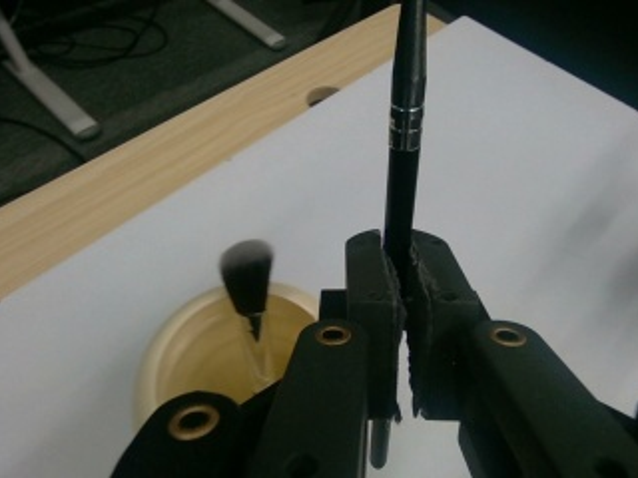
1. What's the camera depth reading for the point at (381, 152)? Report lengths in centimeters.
41.3 centimetres
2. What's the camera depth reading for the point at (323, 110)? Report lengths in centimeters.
44.1 centimetres
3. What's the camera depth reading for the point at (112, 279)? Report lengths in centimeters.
32.7 centimetres
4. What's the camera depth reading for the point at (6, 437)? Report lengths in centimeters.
26.9 centimetres
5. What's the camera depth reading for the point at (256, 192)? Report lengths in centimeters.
37.8 centimetres
